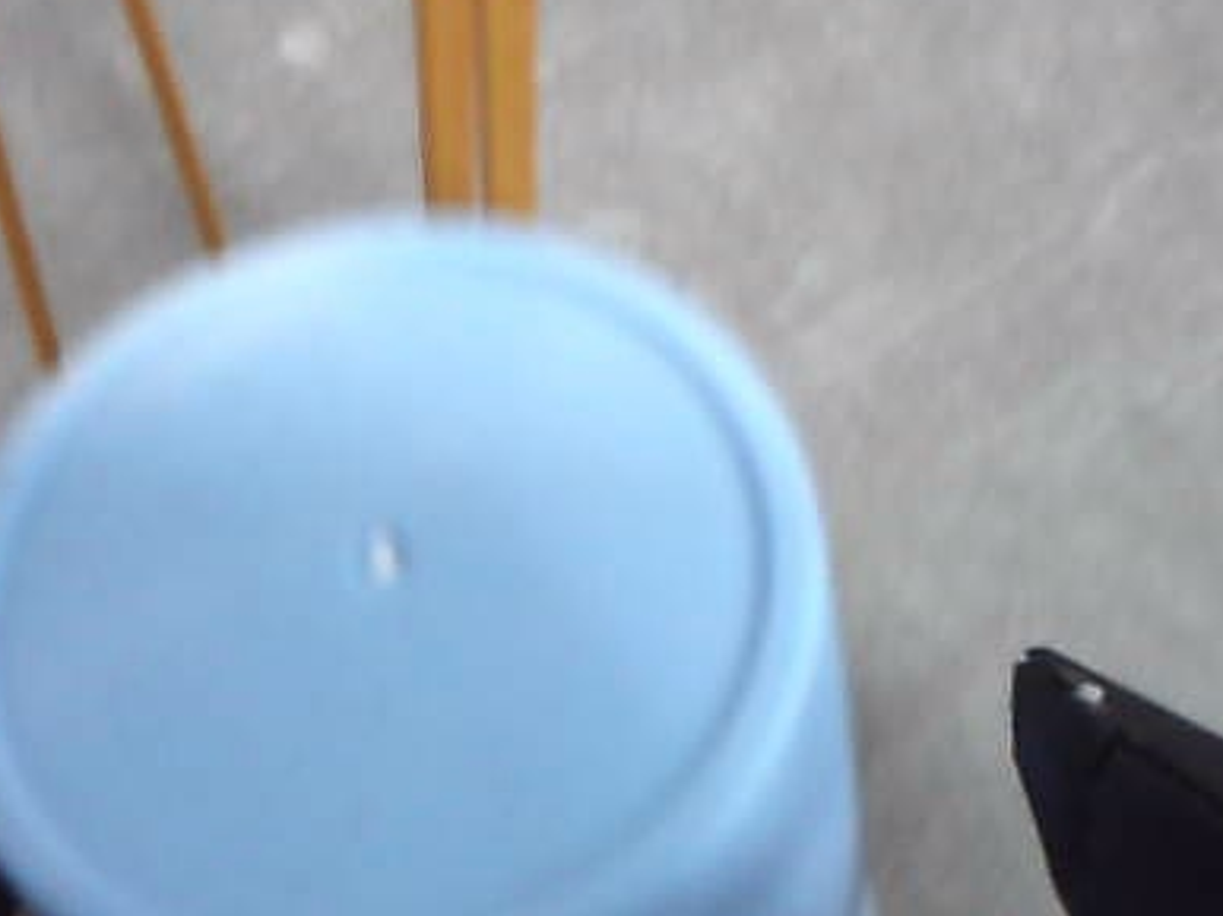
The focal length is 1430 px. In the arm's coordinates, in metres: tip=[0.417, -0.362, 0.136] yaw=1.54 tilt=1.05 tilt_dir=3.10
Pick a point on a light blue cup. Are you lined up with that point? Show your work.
Light blue cup: at (391, 683)
Spot straight below the gripper: (548, 760)
Error right in the image ≈ -0.010 m
Error up in the image ≈ -0.012 m (as if seen from straight overhead; perspective puts the point's pixel above the landing spot)
Image right, in the arm's axes = (cos(yaw), sin(yaw)) = (cos(1.54), sin(1.54)) = (0.031, 1.000)
Image up, in the arm's axes = (-sin(yaw), cos(yaw)) = (-1.000, 0.031)
Move = error right * image right + error up * image up = -0.010 * (0.031, 1.000) + (-0.012) * (-1.000, 0.031) = (0.012, -0.010) m
New position = tip + move = (0.417, -0.362) + (0.012, -0.010) = (0.429, -0.372) m
Length of the move = sqrt(0.012^2 + (-0.010)^2) = 0.016 m
Lined up (within 0.02 m)? 0.016 < 0.02, so yes
